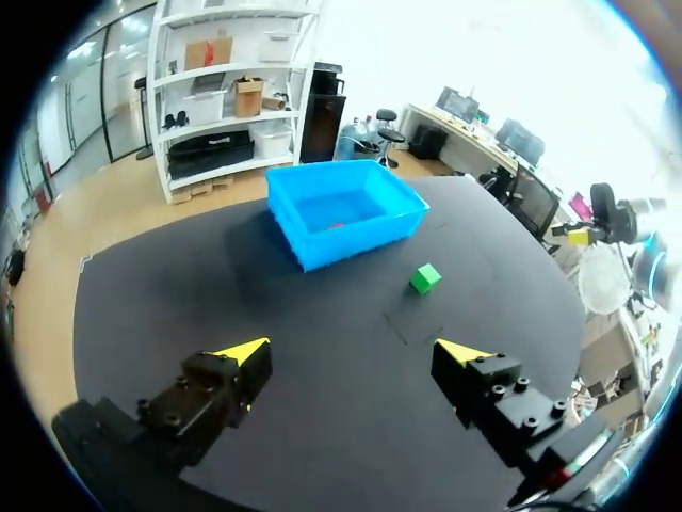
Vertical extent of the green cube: 2.9 centimeters.
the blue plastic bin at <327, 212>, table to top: 7.3 centimeters.
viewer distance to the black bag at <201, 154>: 124.6 centimeters.
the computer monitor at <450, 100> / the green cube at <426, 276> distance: 289.6 centimeters.
